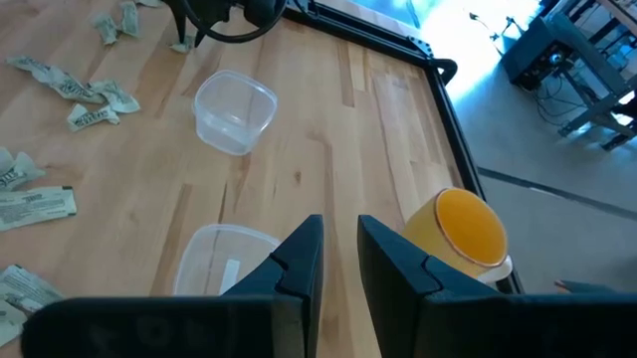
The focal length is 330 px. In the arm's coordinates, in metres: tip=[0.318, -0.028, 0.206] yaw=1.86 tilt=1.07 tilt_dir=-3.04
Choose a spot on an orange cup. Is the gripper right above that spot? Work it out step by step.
Orange cup: pixel (469, 231)
Spot straight below the gripper: (247, 354)
Error right in the image ≈ 0.203 m
Error up in the image ≈ 0.112 m
Image right, in the arm's axes = (cos(yaw), sin(yaw)) = (cos(1.86), sin(1.86)) = (-0.285, 0.958)
Image up, in the arm's axes = (-sin(yaw), cos(yaw)) = (-0.958, -0.285)
Move = error right × image right + error up × image up = 0.203 × (-0.285, 0.958) + 0.112 × (-0.958, -0.285) = (-0.165, 0.163) m
Goal = tip + move = (0.318, -0.028) + (-0.165, 0.163) = (0.153, 0.135) m
Distance to move = √((-0.165)² + 0.163²) = 0.232 m
Lined up (within 0.02 m)? 0.232 ≥ 0.02, so no
